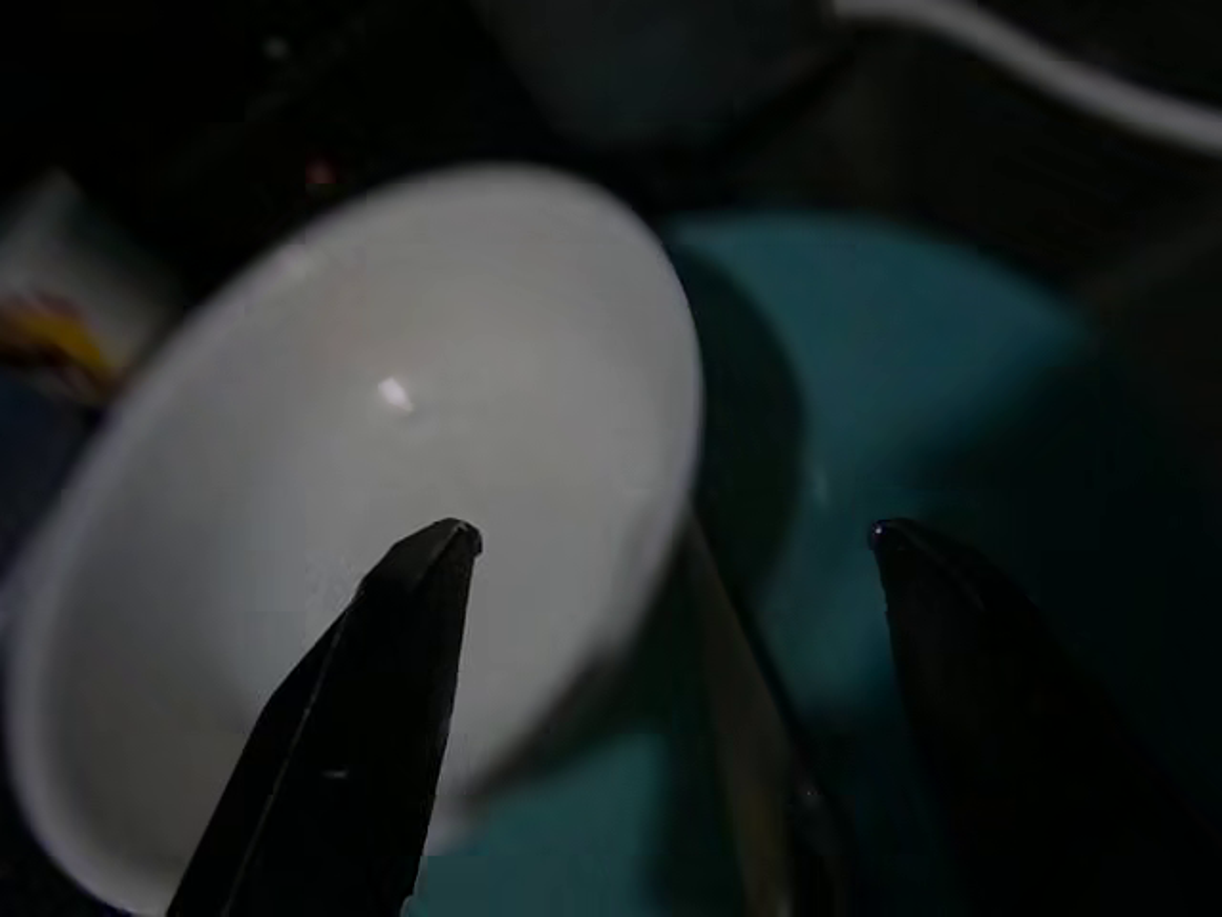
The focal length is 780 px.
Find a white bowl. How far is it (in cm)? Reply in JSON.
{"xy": [365, 497], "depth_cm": 18.8}
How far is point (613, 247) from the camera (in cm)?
14.5
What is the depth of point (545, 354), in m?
0.173
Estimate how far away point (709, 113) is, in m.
0.256
